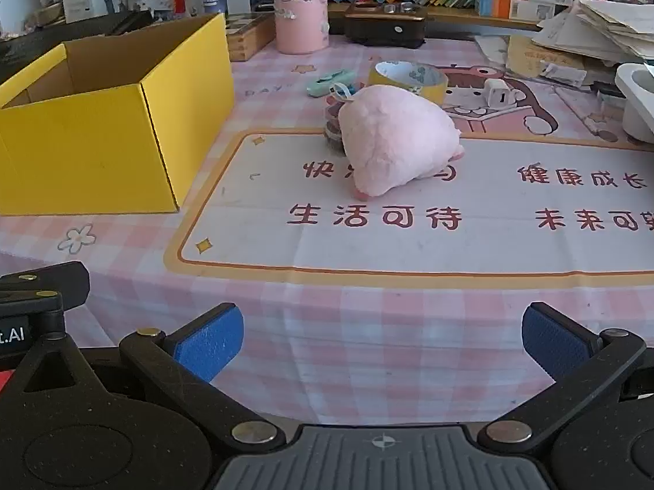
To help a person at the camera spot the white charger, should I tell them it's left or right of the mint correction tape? Right
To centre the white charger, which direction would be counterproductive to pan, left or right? Left
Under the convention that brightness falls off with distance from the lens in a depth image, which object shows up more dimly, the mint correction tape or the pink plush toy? The mint correction tape
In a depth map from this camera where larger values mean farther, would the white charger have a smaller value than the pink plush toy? No
